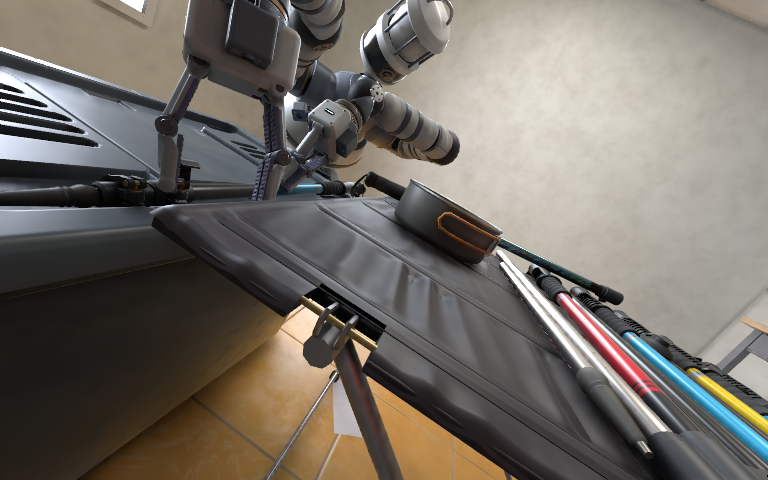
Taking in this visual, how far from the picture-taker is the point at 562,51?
239.8 centimetres

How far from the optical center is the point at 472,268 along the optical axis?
0.387m

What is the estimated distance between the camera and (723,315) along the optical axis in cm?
242.2

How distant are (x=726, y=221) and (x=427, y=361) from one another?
352.6 centimetres

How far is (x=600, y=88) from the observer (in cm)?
237.6

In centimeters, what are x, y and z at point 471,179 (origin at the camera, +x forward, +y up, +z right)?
(272.7, 58.0, 83.8)

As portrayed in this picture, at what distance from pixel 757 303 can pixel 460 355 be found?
12.249ft

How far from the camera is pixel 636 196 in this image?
7.989 feet

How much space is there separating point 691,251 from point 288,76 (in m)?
3.446

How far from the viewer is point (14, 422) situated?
0.238m

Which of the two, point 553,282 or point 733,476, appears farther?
point 553,282

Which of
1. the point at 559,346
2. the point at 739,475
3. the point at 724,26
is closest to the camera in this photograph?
the point at 739,475

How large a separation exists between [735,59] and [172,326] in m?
3.727

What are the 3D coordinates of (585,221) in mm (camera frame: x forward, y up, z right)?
(2555, 166, 1809)

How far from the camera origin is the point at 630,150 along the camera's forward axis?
7.855ft

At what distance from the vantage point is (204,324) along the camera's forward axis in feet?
1.337

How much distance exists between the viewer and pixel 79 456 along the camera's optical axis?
34.8 cm

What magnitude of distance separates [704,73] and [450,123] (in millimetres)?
1926

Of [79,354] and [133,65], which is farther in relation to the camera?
[133,65]

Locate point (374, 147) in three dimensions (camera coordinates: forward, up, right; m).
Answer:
(2.898, 0.942, -0.097)

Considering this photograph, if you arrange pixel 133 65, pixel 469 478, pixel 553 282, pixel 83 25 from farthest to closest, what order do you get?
pixel 133 65 > pixel 83 25 > pixel 469 478 > pixel 553 282

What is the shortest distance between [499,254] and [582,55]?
2.756m
